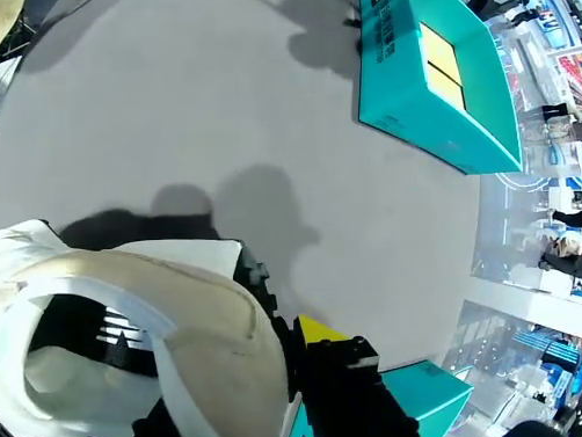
The scene depth at the point at <417, 197> is 14.6 inches.
The scene depth at the point at <161, 219> is 10.2 inches.
The scene depth at the point at <485, 208> is 17.6 inches.
The scene depth at the point at <348, 129> is 13.0 inches.
The scene depth at the point at <126, 170> is 9.5 inches.
The scene depth at the point at <438, 206> is 15.3 inches.
The z-distance from the camera to the point at <416, 363> is 15.5 inches.
The distance of the point at <485, 208> from the point at <126, 170> is about 27.0 inches.
